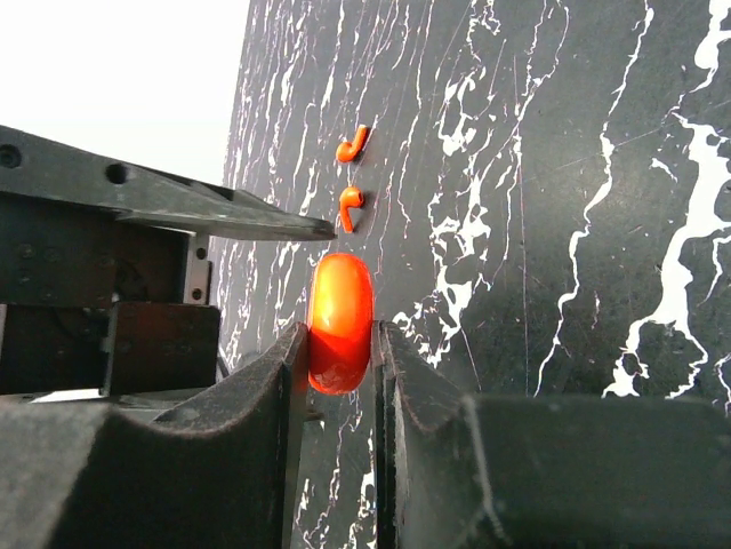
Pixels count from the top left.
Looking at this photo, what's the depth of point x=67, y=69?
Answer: 62.4 cm.
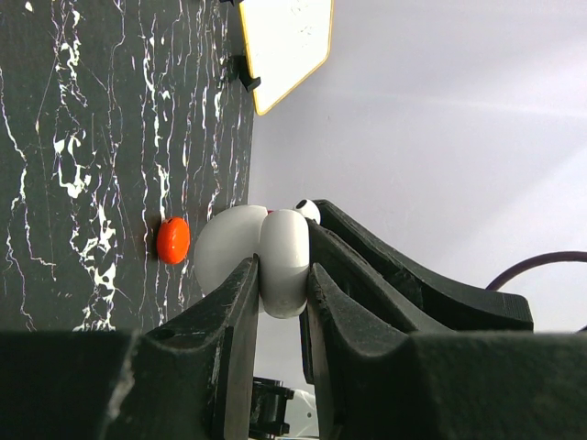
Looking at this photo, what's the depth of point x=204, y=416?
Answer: 6.3 cm.
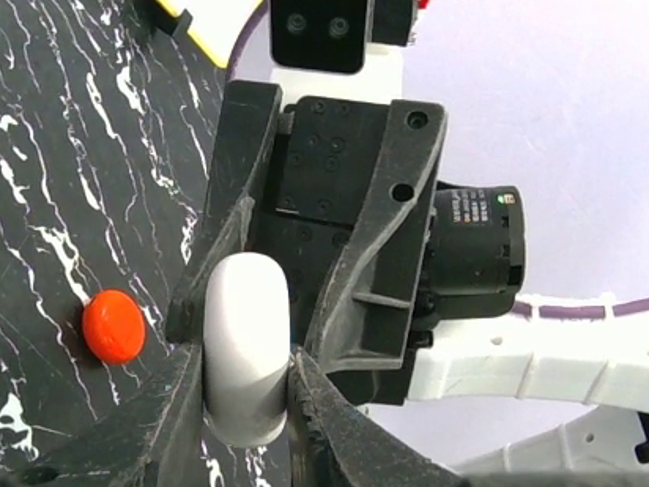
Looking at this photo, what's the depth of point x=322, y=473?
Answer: 7.8 cm.
